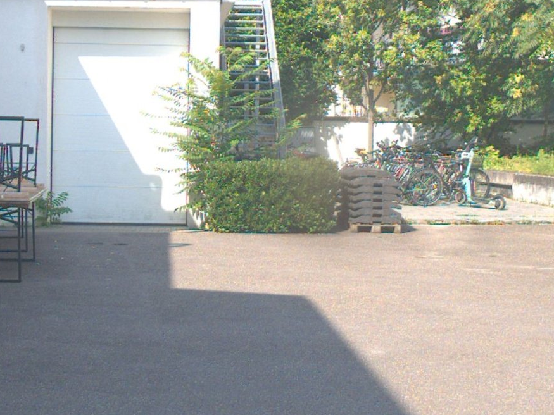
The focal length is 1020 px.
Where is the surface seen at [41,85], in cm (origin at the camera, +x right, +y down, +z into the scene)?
(-403, -199, 1722)

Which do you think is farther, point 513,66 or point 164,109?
point 513,66

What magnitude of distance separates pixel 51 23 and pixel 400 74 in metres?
12.3

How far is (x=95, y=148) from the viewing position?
18.1 meters

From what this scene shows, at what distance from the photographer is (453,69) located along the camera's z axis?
25616 millimetres

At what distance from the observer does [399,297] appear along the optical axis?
9664 millimetres

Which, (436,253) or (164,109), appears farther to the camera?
(164,109)

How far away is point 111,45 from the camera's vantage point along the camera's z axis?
18011mm

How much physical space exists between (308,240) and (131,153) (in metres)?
4.74

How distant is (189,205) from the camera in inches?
673

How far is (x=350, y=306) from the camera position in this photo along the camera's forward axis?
29.9 ft

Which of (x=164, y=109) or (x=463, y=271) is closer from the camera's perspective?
(x=463, y=271)

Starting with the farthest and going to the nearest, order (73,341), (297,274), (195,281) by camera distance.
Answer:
1. (297,274)
2. (195,281)
3. (73,341)

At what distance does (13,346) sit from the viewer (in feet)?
23.0

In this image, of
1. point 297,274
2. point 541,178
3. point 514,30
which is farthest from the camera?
point 514,30

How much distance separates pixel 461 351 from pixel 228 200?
862cm

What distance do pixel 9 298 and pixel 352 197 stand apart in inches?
344

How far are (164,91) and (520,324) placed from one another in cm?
1077

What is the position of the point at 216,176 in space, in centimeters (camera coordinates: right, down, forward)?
(-94, -45, 1575)

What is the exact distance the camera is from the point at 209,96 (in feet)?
57.4

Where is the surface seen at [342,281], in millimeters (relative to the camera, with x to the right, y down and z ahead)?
(684, 734, 10821)

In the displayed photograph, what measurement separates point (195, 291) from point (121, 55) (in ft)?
30.1

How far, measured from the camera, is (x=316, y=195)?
52.0 ft
